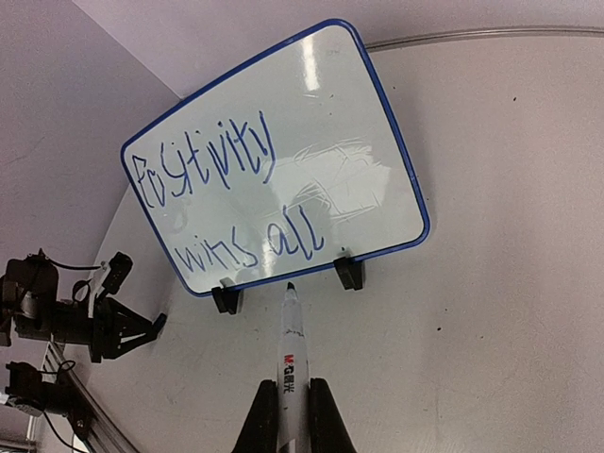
Is the distance from the camera to the whiteboard @ x=330, y=103 smaller than the distance from the camera to the white marker @ x=291, y=349? Return a boolean. false
Is the distance from the camera to the point at x=109, y=342 smaller than the distance from the camera to the point at x=74, y=86? Return a boolean. true
Is the distance from the camera to the point at x=337, y=188 smaller than the distance from the camera to the point at x=376, y=89? Return a boolean. false
Is the distance from the camera to the point at x=303, y=278 smaller than the distance from the camera to the point at x=75, y=82? Return a boolean. true
